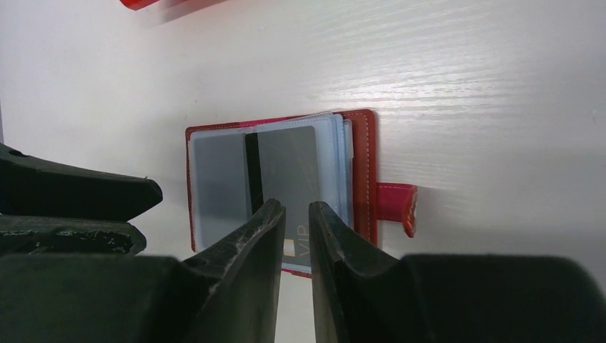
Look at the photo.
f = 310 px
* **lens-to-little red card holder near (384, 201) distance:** 17.0 cm
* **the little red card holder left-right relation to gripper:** right
